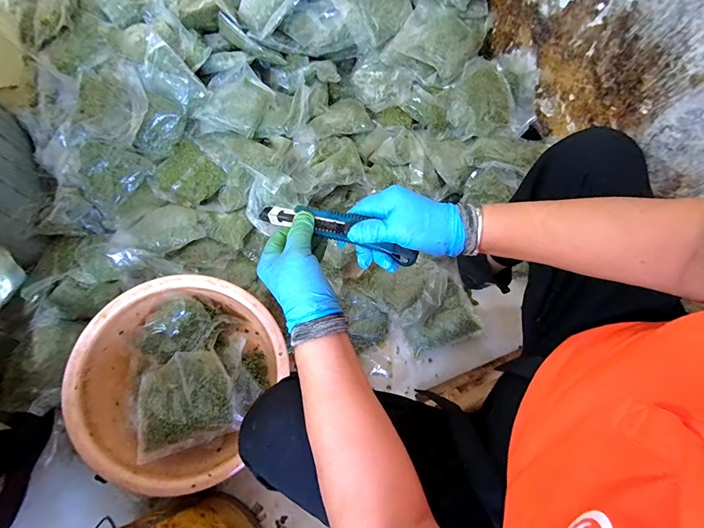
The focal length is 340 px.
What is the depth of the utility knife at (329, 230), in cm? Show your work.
Opposite edges: (265, 207), (418, 255)
Actual size parallel to the image plane ≈ 17.6 cm
Size in pixels = √((418 - 265)² + (255 - 207)²) = 160 px
Depth = focal length · actual size / size in pixels = 340 · 17.6 / 160 = 37.4 cm
